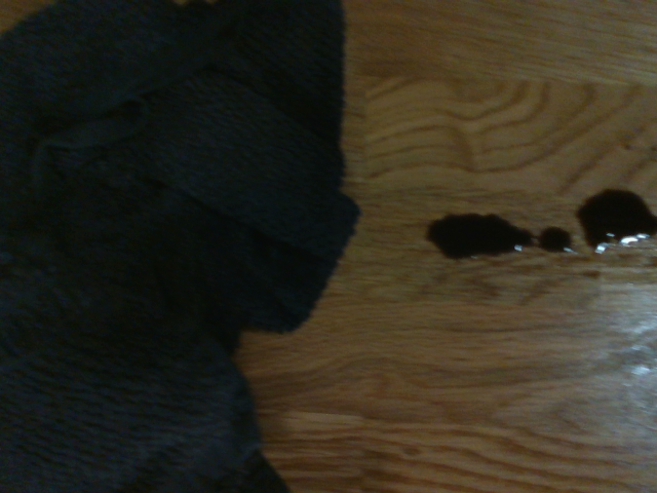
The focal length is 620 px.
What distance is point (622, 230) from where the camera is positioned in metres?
0.272

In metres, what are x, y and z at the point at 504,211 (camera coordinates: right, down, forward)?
(0.077, -0.013, 0.275)

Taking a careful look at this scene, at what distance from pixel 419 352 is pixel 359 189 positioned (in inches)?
3.00

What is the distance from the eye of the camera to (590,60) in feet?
0.923

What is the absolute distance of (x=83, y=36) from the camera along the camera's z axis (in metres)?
0.280

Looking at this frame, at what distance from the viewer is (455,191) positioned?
0.907 feet

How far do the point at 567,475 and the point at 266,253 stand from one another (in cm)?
15.6

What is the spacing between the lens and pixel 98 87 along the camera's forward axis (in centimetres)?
27.7

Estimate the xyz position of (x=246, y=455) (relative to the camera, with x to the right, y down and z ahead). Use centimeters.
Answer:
(-3.4, 8.7, 25.4)

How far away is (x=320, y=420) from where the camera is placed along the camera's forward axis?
0.266 meters

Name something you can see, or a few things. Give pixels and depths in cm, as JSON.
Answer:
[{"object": "blots", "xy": [555, 239], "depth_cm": 27.2}]

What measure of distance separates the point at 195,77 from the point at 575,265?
18.6cm

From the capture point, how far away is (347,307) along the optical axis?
0.272 metres

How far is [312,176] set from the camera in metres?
0.272

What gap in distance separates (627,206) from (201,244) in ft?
0.607
